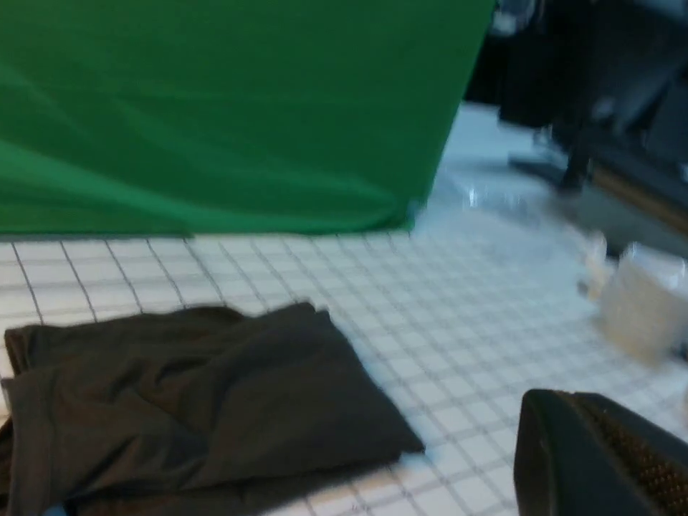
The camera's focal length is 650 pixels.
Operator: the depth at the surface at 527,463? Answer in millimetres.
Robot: approximately 110 mm
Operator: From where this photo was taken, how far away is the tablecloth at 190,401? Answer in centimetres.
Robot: approximately 50.5 cm
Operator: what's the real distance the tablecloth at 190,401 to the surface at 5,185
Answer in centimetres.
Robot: approximately 32.6 cm
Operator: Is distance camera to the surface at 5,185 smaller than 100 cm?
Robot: yes
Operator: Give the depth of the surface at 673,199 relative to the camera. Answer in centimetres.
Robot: approximately 121.6 cm
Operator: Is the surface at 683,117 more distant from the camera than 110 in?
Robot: no
